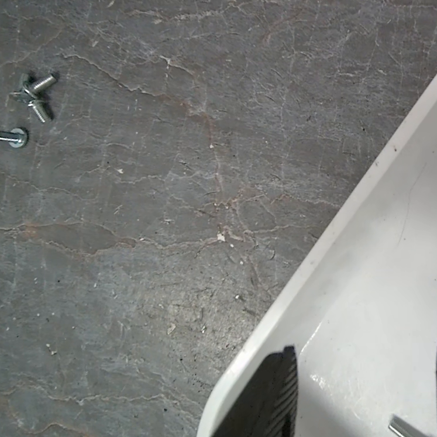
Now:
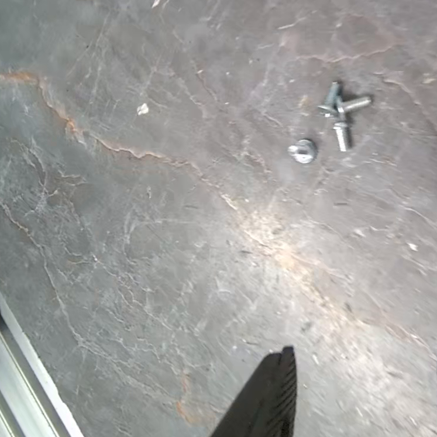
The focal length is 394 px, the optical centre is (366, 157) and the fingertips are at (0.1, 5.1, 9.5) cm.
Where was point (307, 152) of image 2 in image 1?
[21, 137]
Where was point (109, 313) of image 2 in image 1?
out of view
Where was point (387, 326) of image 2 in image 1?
[120, 242]
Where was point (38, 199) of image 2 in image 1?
out of view
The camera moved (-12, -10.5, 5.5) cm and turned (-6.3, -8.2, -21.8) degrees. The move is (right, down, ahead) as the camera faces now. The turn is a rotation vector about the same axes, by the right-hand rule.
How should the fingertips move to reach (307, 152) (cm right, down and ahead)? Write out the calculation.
In image 1: (21, 137)
Lens distortion: small
Without the rotation = (21, 137) rotated by (6.3, 8.2, 21.8) degrees = (138, -10)
Disparity in x = 138 - 307 = -169 px
Pixels from centre = 138 - 366 = -228 px
Depth = (focal length * move right - pixels from centre * move ahead) / disparity = (394 * (-12) - (-228) * 5.5) / (-169) = (-4728 - (-1254)) / (-169) = -3474 / (-169) = 20.6 cm
Right of the camera = (x - centre x) * depth / focal length = (307 - 366) * 20.6 / 394 = -3.1 cm
Down from the camera = (y - centre y) * depth / focal length = (152 - 157) * 20.6 / 394 = -0.3 cm
From the fingertips = (right, down, depth) - fingertips = (-3.1, -0.3, 20.6) - (0.1, 5.1, 9.5) = (-3.2, -5.4, 11.1) cm
Between the fingers? no
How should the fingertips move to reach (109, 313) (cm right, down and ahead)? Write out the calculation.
In image 1: out of view, so can't triangulate
Depth by eye: about 22.8 cm
Right of the camera: about -14.9 cm
Down from the camera: about 8.4 cm
From the fingertips = (right, down, depth) - fingertips = (-14.9, 8.4, 22.8) - (0.1, 5.1, 9.5) = (-15.0, 3.3, 13.3) cm
Between the fingers? no
